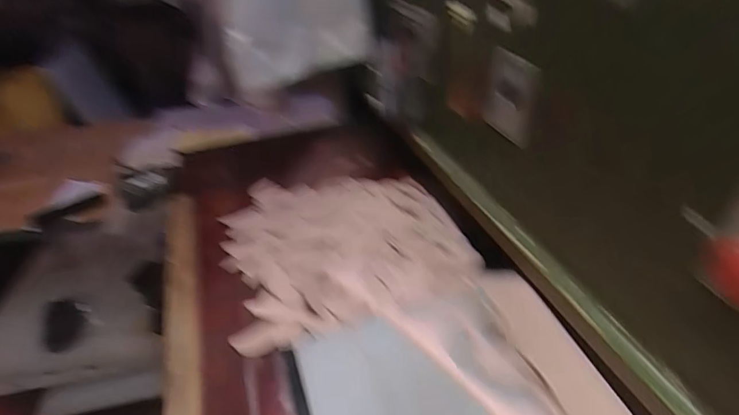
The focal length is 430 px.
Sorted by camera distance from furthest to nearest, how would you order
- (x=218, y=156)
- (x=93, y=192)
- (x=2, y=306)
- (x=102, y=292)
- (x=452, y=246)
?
1. (x=2, y=306)
2. (x=102, y=292)
3. (x=93, y=192)
4. (x=218, y=156)
5. (x=452, y=246)

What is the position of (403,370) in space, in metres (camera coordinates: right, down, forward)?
(0.036, 0.173, 0.460)

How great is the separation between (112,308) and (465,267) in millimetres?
1157

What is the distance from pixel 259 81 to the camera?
0.704m

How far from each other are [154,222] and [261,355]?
542mm

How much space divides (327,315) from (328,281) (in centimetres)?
4.1

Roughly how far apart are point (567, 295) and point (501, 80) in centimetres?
23.2

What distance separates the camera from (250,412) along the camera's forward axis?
43.5cm

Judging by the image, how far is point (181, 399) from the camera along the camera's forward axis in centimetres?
43.7

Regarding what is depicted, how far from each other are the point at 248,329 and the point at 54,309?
115.1 centimetres

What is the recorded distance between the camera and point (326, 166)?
81.5 cm

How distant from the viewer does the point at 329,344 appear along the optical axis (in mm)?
490

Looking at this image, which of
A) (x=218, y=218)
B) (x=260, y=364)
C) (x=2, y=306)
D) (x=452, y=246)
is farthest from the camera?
(x=2, y=306)

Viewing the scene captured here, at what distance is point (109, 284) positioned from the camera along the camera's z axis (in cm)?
131.3

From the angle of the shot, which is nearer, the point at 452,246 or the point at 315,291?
the point at 315,291

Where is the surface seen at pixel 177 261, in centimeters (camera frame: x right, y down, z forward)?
(-26.8, 7.5, 60.4)

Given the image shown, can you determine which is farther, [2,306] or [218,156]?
[2,306]

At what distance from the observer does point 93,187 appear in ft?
3.799

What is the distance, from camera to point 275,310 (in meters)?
0.515

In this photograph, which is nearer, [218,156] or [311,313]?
[311,313]

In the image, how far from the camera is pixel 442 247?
589mm

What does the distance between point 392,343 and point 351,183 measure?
0.329 metres

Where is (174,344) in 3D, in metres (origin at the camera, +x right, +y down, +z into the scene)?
(-0.217, 0.153, 0.484)
